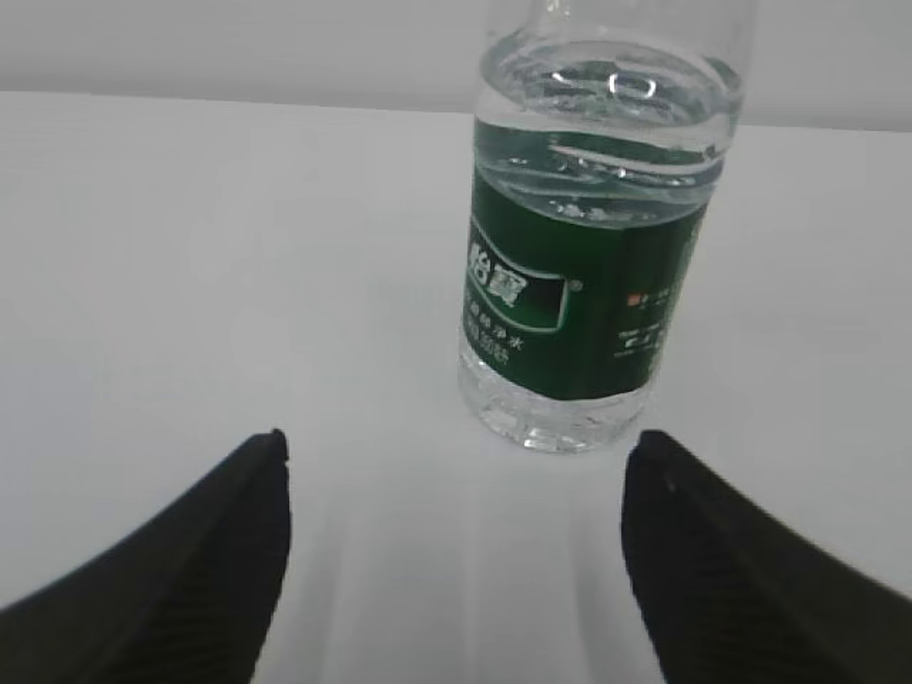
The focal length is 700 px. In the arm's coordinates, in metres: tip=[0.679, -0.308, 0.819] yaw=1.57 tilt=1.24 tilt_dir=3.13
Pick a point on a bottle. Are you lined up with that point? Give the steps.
Bottle: at (609, 103)
Where the gripper would land, going straight down: (439, 620)
Offset right in the picture ≈ 0.032 m
Offset up in the picture ≈ 0.063 m
Picture right, in the arm's axes = (cos(yaw), sin(yaw)) = (cos(1.57), sin(1.57)) = (0.001, 1.000)
Picture up, in the arm's axes = (-sin(yaw), cos(yaw)) = (-1.000, 0.001)
Move = offset right × picture right + offset up × picture up = 0.032 × (0.001, 1.000) + 0.063 × (-1.000, 0.001) = (-0.063, 0.032) m
New position = tip + move = (0.679, -0.308) + (-0.063, 0.032) = (0.616, -0.276) m
Length of the move = √((-0.063)² + 0.032²) = 0.071 m
Lined up (within 0.02 m)? 0.071 ≥ 0.02, so no
